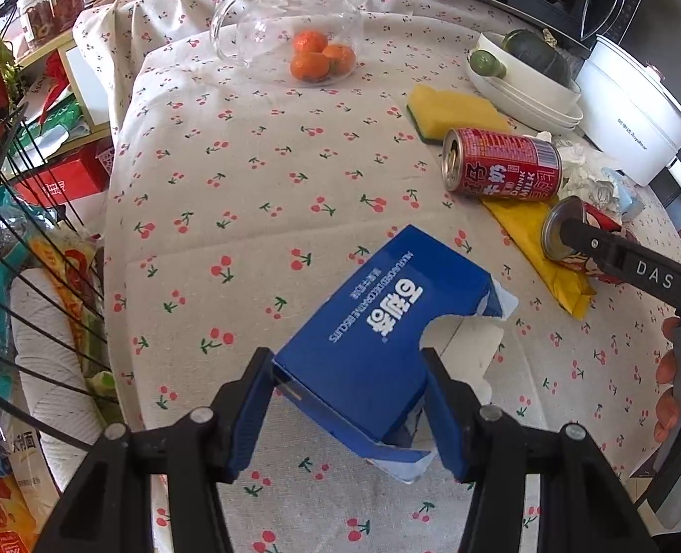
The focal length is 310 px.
<question>Camera distance of the spot at (x=523, y=128)? In centimeters, please. Just the number.</question>
<answer>28.9</answer>
<question>The spot at (x=537, y=69) — depth? In centimeters, please. Just the number.</question>
<answer>24.7</answer>
<question>depth of the spot at (x=171, y=98)
In centimeters, please. Just the number.</question>
<answer>23.4</answer>
<question>Not the pixel distance, the real one: how far is the spot at (x=364, y=445) from the spot at (x=537, y=69)? In centimeters, please. Just the number.</question>
<answer>40.9</answer>
<question>Tell me the distance between the camera and the spot at (x=364, y=445). In centimeters, please. Just the number.</question>
<answer>9.7</answer>
<question>Please tell me the depth of the spot at (x=148, y=130) as seen from the camera. In centimeters, please. Just the number.</question>
<answer>21.4</answer>
<question>Estimate the real-world distance between the spot at (x=523, y=128) and the spot at (x=148, y=130). In centimeters, please. Just the number.</question>
<answer>40.1</answer>
<question>Work out how far the spot at (x=119, y=323) is from the camera's viewpoint. In centimeters, please. Just the number.</question>
<answer>16.2</answer>
